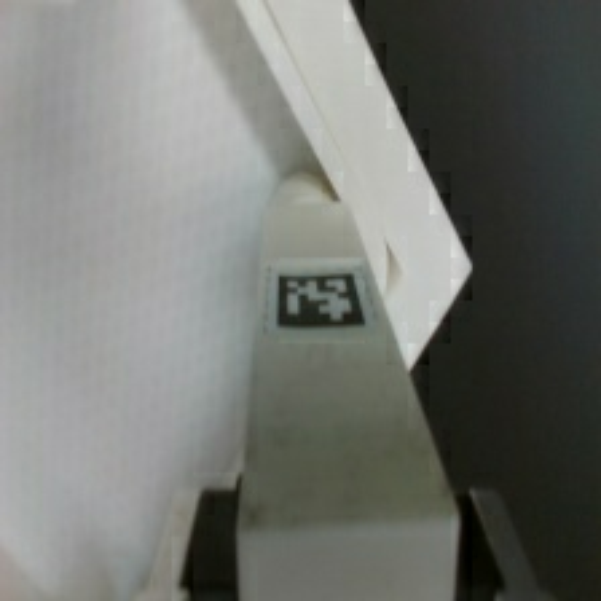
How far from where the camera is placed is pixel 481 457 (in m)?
0.218

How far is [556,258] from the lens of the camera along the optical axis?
0.202 meters

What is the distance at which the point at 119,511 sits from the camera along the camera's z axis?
20.0cm

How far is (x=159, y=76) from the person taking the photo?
168 mm

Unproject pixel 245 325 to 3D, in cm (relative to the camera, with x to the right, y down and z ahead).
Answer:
(-2.7, 0.8, 19.0)

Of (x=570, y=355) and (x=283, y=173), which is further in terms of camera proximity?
(x=570, y=355)

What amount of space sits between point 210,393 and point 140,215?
53mm

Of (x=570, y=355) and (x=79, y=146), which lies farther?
(x=570, y=355)

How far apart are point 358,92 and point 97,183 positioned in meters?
0.106

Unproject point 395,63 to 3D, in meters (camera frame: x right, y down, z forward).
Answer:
(0.038, -0.055, 0.177)

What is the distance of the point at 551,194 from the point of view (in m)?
0.196

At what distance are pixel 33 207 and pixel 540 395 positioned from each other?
23.8 cm

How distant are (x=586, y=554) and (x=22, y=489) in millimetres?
292

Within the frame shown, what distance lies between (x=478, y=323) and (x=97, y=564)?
0.635 feet

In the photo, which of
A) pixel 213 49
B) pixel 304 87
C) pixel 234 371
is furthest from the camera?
pixel 234 371

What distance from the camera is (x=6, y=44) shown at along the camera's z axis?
6.27 inches

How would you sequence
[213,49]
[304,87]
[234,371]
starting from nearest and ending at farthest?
[304,87]
[213,49]
[234,371]

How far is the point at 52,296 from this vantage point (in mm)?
179

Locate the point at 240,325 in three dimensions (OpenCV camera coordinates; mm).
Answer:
(-29, 8, 190)

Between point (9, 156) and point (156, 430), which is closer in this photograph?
point (9, 156)

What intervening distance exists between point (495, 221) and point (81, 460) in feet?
0.650

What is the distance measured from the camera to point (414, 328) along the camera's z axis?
0.559 feet

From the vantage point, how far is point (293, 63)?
0.146m
